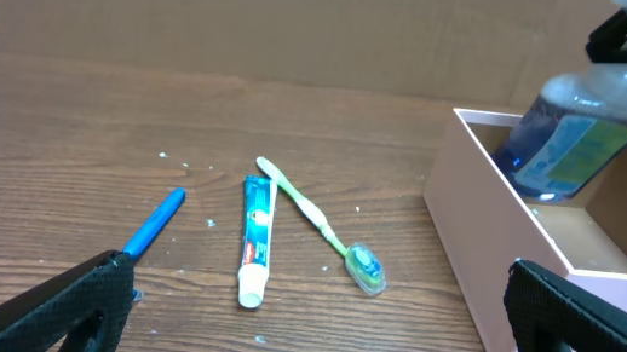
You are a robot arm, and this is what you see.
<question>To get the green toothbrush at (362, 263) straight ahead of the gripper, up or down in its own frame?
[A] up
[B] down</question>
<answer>B</answer>
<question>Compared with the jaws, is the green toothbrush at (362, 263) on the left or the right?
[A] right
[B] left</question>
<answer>A</answer>
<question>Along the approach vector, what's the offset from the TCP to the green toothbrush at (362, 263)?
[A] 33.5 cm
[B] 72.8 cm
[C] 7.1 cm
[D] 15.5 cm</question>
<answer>D</answer>
